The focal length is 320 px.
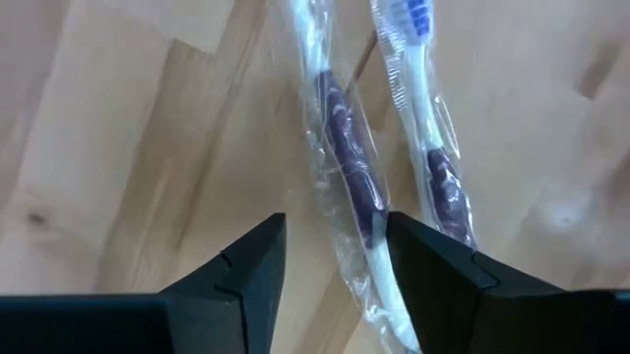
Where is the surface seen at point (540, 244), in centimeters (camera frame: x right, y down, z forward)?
(9.5, 3.0, 13.2)

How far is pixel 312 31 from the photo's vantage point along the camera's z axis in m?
0.10

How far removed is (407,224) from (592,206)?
9.5 cm

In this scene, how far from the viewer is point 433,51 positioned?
110mm

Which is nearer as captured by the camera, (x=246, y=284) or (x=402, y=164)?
(x=246, y=284)

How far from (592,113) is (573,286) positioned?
7.5 centimetres

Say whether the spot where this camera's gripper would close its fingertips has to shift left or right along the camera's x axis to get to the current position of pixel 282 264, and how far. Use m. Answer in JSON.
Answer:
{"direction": "left", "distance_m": 0.020}

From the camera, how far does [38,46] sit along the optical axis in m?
0.10

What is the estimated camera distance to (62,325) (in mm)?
34

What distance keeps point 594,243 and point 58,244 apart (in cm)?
21.1

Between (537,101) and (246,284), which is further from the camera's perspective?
(537,101)

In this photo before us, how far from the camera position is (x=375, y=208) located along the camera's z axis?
114mm

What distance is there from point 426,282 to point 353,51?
2.96 inches

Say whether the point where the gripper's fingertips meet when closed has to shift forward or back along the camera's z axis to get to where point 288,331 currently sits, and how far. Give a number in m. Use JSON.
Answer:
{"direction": "forward", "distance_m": 0.018}

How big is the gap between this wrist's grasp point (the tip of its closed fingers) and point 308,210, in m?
0.02

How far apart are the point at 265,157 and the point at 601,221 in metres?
0.14

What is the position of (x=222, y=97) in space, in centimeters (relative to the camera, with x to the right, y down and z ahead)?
(-3.0, -2.5, 10.6)

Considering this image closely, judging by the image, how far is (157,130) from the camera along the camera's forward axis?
106mm

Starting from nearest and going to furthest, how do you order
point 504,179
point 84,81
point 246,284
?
point 246,284 < point 84,81 < point 504,179

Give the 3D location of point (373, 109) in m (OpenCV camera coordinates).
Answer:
(0.021, -0.023, 0.112)

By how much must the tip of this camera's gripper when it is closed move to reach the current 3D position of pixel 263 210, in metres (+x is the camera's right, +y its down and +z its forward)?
(-0.028, -0.005, 0.007)

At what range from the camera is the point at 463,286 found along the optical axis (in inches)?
2.54

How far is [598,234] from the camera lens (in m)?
0.13

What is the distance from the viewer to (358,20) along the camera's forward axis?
10.5cm

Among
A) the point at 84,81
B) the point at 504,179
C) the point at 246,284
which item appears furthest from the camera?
the point at 504,179

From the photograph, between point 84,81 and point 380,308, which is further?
point 380,308

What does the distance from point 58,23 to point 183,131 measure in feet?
0.16
